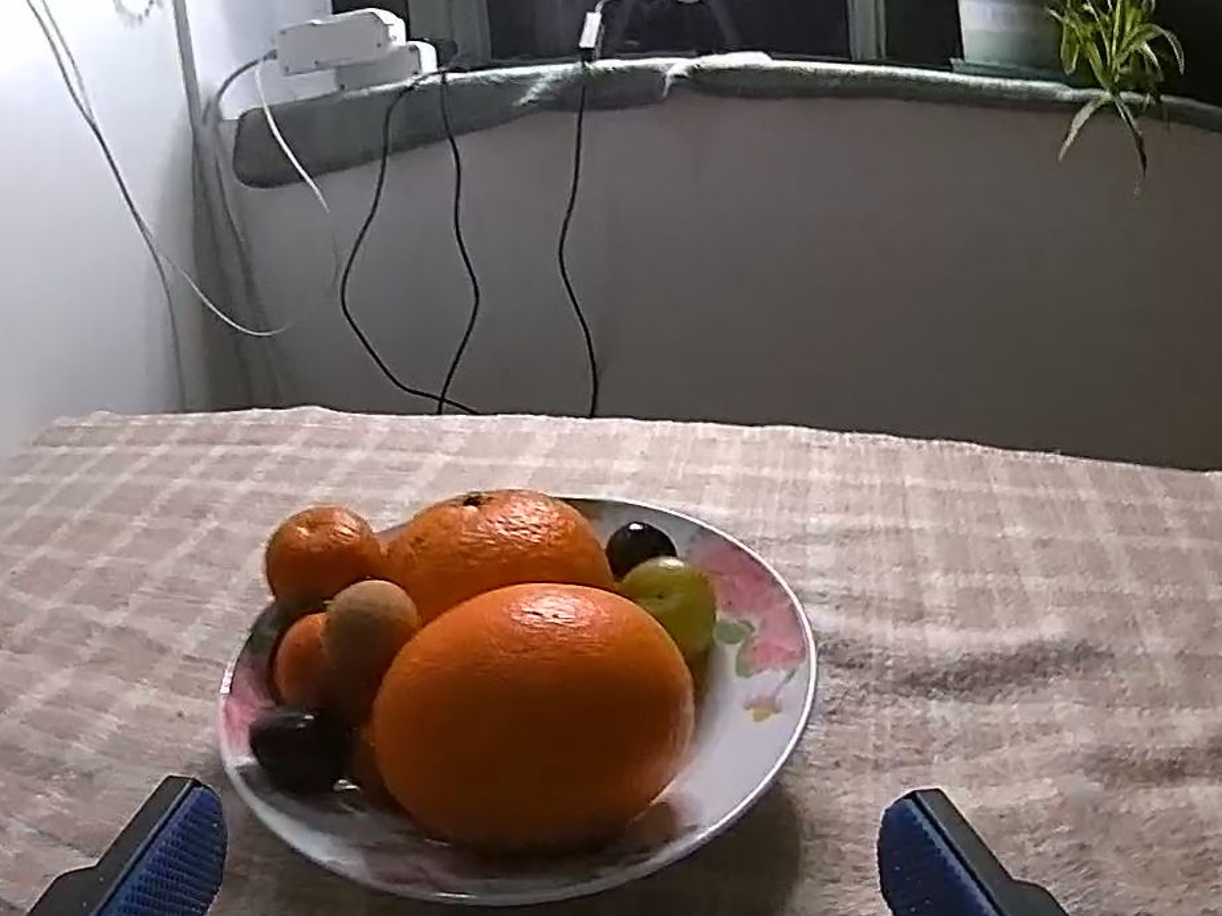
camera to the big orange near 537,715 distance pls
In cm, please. About 17.1 centimetres
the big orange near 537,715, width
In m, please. About 0.076 metres
